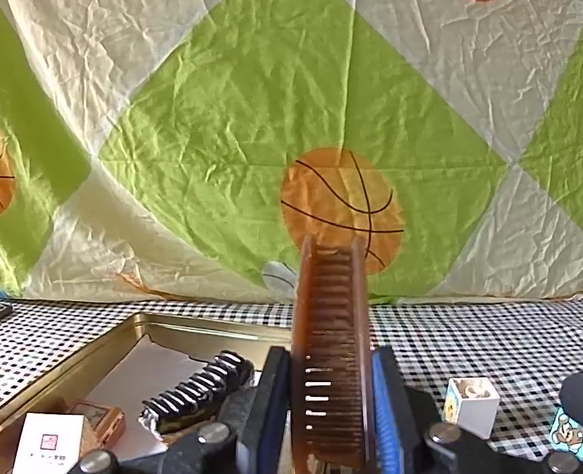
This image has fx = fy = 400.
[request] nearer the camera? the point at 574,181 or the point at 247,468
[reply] point at 247,468
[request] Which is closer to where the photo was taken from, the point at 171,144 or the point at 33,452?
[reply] point at 33,452
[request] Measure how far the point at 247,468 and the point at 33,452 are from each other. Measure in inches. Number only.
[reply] 6.7
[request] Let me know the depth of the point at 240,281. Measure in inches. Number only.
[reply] 20.0
